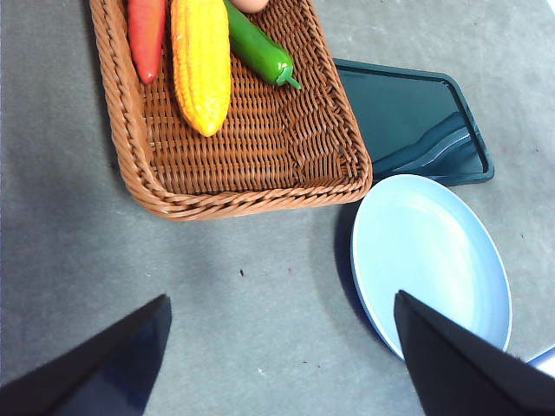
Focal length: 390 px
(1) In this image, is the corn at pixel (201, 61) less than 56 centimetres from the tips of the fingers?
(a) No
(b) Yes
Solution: (b)
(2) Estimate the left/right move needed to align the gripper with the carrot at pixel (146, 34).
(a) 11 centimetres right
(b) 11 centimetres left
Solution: (b)
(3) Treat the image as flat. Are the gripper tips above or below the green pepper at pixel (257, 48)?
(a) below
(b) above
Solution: (a)
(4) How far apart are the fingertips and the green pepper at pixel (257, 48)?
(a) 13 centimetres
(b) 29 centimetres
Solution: (b)
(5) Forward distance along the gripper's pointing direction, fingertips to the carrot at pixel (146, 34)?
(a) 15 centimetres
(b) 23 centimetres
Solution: (b)
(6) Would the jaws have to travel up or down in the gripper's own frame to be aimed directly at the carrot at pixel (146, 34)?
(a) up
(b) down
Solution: (a)
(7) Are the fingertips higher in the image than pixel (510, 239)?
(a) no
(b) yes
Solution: (a)
